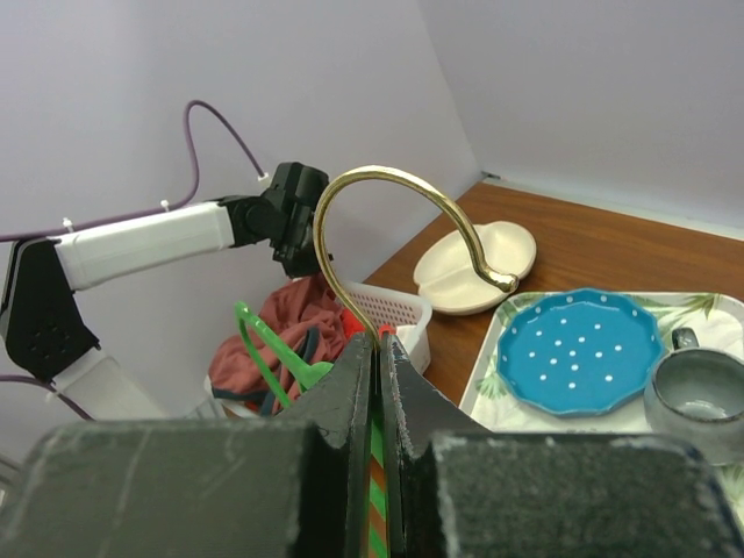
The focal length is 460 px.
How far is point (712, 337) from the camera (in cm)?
52.1
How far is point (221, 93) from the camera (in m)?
0.719
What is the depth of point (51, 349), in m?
0.428
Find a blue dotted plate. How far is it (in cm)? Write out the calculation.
Position in the image: (582, 351)
Edges: (499, 351), (664, 351)
Span in pixels = 664 − 499 = 165 px
Physical span ≈ 19.4 cm
Distance from the camera = focal length × physical span / span in pixels = 460 × 19.4 / 165 = 54.1 cm
